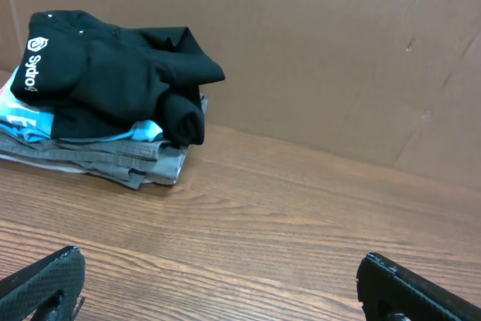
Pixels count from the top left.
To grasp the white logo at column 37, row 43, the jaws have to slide left.
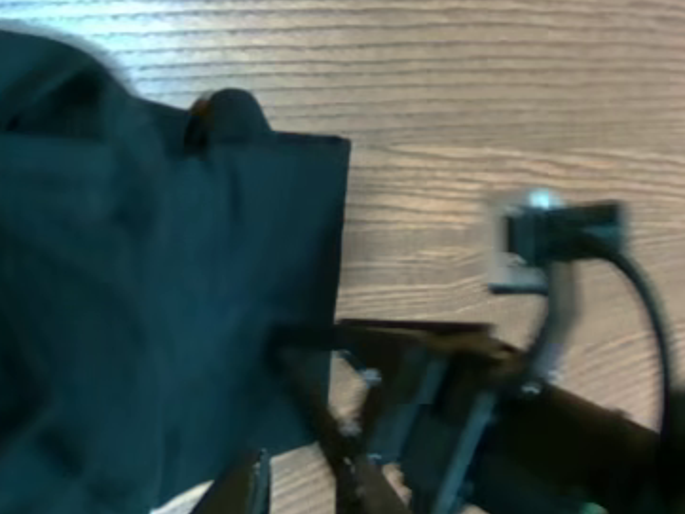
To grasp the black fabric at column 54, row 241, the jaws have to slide left.
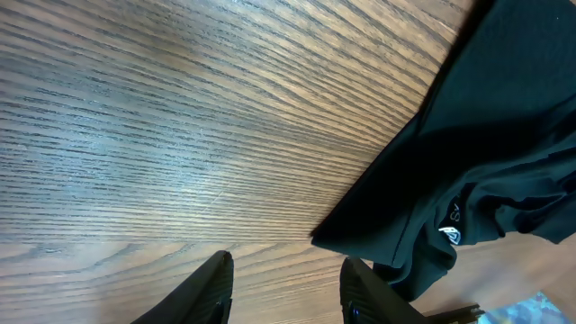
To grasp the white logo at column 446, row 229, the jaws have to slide right.
